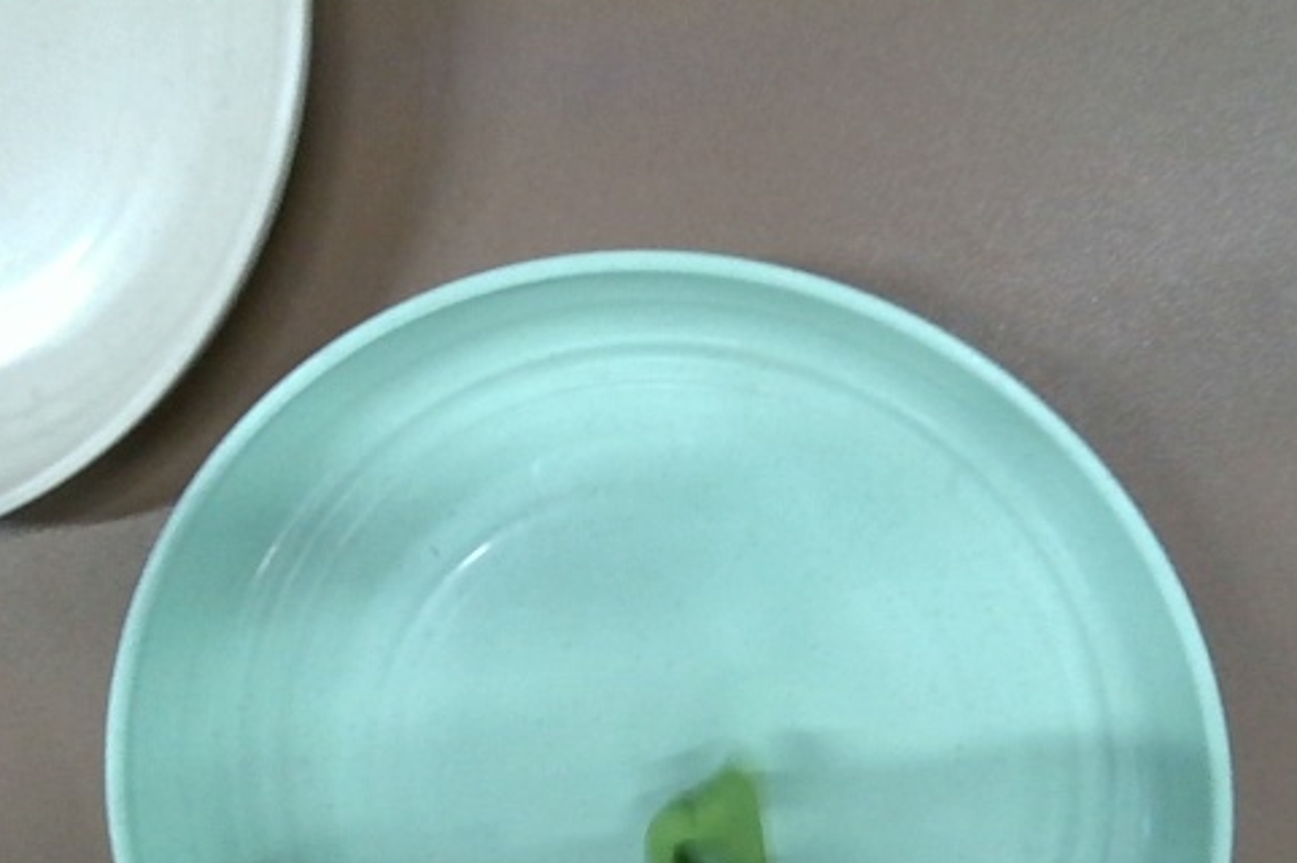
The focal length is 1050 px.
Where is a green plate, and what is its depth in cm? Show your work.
Pixel: (602, 529)
Opposite edges: (111, 730), (1222, 730)
Size in the image = 1222 − 111 = 1111 px
Actual size ≈ 19.3 cm
Depth = focal length × actual size / size in the image = 1050 × 19.3 / 1111 = 18.2 cm
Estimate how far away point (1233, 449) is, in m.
0.191
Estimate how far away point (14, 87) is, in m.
0.191
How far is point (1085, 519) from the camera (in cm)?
17.2
